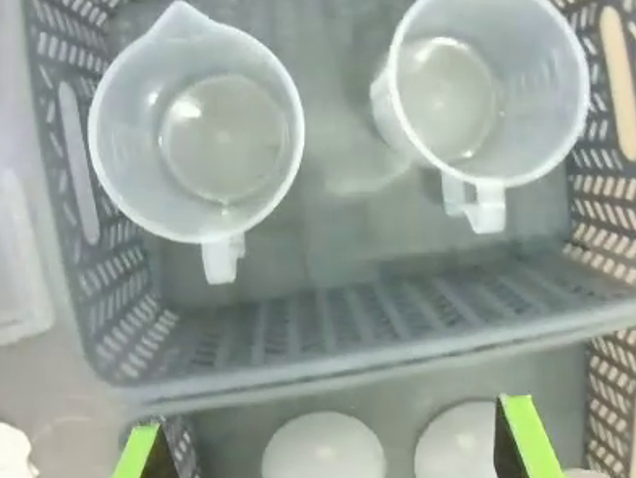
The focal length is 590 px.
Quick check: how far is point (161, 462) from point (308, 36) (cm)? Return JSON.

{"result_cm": 29.1}

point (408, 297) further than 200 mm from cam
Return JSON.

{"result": true}

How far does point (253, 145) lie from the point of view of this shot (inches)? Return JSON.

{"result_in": 14.2}

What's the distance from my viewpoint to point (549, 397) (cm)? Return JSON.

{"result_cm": 39.4}

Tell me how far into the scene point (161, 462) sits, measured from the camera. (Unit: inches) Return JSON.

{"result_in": 4.9}

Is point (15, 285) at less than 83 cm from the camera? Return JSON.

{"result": false}

